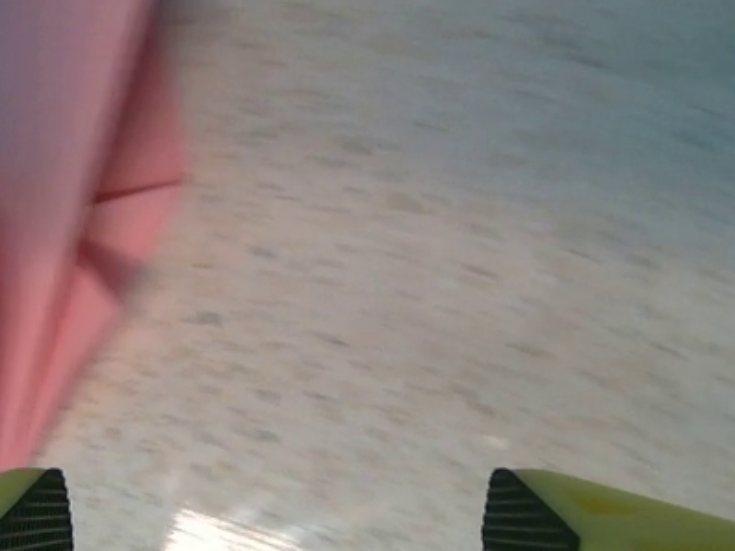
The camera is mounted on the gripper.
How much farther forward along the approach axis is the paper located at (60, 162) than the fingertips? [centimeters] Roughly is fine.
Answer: 14 centimeters
